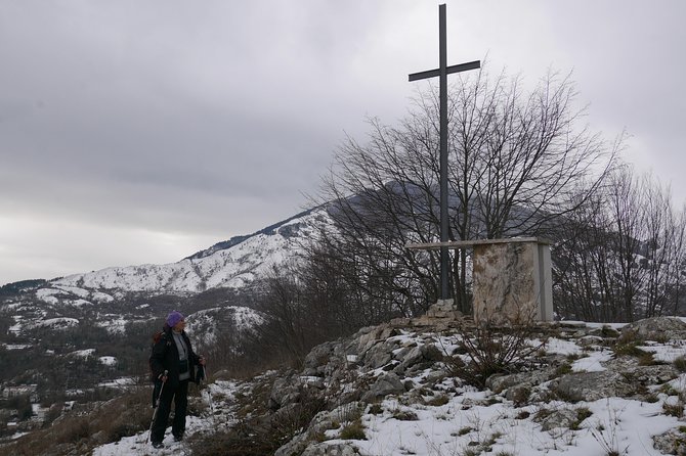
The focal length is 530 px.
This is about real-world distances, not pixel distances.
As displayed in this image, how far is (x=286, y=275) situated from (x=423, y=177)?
17957 mm

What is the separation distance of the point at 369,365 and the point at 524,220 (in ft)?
24.9

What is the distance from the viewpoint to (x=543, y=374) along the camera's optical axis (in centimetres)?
580

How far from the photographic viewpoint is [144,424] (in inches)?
376

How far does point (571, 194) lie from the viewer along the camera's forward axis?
540 inches

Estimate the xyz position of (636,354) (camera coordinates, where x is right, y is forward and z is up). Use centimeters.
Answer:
(321, 583, -139)

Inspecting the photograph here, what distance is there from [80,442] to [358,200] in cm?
874

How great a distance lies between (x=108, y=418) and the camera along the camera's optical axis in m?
11.6

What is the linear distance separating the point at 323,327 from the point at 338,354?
37.6ft

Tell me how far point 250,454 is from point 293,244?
41.2ft

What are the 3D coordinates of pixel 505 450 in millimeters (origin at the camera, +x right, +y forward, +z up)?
(1260, 4133, -1729)

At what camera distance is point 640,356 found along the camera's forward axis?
5707 millimetres

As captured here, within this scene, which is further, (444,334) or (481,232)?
(481,232)

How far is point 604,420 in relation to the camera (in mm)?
4332

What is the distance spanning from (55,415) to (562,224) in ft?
157

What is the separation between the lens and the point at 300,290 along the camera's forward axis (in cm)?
2702

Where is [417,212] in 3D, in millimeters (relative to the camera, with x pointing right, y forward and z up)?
(2067, 14828, 442)

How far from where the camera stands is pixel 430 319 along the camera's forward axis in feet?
31.1

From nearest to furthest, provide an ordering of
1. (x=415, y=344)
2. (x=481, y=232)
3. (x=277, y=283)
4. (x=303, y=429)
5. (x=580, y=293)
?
(x=303, y=429) < (x=415, y=344) < (x=481, y=232) < (x=580, y=293) < (x=277, y=283)

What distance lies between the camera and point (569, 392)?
5.05 metres

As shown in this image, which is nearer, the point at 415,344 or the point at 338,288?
the point at 415,344

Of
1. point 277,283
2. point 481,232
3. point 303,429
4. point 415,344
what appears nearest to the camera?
point 303,429

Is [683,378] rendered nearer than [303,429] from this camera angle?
Yes
